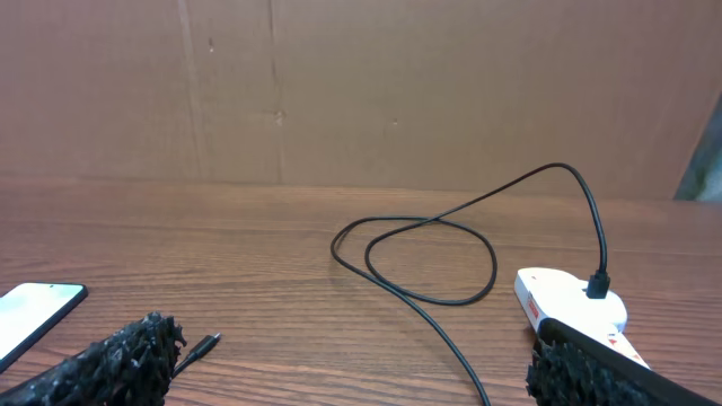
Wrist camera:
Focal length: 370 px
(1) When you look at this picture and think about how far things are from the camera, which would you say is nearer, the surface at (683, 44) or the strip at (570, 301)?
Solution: strip at (570, 301)
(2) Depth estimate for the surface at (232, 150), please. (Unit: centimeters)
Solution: 63.5
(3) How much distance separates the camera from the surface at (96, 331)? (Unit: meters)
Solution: 0.335
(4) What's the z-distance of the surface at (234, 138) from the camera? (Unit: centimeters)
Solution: 62.5
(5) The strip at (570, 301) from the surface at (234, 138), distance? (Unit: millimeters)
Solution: 540
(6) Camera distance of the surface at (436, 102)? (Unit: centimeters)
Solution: 57.6
